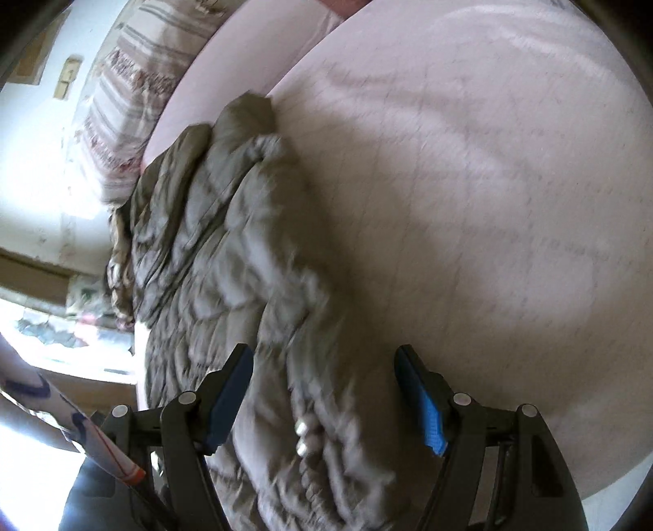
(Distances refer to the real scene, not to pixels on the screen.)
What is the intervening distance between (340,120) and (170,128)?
1.803 ft

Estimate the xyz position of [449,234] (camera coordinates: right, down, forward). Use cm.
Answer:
(6.3, -2.4, 11.3)

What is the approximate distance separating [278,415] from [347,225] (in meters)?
0.122

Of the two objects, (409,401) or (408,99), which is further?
(408,99)

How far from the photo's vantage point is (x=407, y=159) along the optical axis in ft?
0.463

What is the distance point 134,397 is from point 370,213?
140.8 centimetres

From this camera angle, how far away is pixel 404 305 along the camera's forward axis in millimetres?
122

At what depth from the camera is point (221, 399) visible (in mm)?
76

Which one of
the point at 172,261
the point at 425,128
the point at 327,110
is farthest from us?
the point at 172,261

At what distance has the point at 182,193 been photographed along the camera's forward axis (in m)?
0.274

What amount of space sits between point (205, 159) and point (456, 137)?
0.277 m

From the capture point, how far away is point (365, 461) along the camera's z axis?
8.0cm

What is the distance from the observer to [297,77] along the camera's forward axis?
1.047 ft

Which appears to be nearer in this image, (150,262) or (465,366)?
(465,366)

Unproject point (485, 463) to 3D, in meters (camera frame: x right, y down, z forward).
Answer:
(0.071, 0.080, 0.071)

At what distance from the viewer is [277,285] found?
0.448 feet

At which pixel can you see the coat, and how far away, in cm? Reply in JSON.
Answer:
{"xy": [212, 245], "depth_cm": 24.9}

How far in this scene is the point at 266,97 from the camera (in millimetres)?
300
